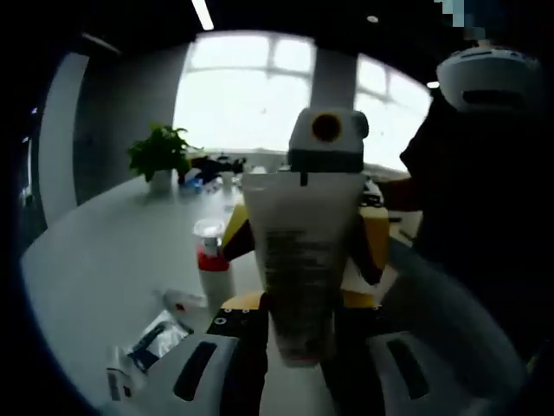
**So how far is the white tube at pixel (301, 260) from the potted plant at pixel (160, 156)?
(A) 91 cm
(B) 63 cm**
(A)

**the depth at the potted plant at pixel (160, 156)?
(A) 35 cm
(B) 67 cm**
(B)

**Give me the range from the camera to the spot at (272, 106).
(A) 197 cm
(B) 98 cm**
(A)

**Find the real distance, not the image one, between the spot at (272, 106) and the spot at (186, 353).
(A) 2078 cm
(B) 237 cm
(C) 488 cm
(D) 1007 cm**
(B)

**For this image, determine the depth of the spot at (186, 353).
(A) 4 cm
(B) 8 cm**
(A)

